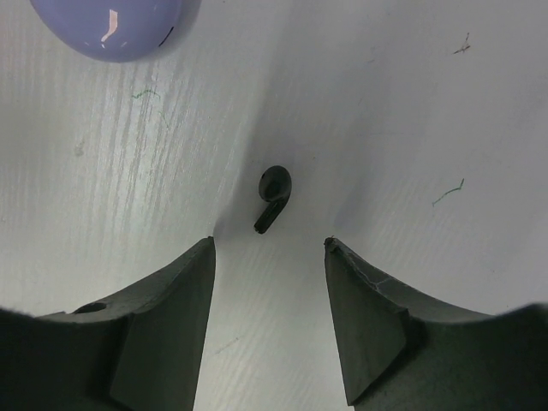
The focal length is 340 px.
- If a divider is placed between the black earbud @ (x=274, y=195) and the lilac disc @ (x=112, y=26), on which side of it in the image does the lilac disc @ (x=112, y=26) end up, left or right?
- Left
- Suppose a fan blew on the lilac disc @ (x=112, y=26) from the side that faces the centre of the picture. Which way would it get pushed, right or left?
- Left
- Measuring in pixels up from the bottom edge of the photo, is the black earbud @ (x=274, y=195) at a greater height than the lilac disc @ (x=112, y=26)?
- No
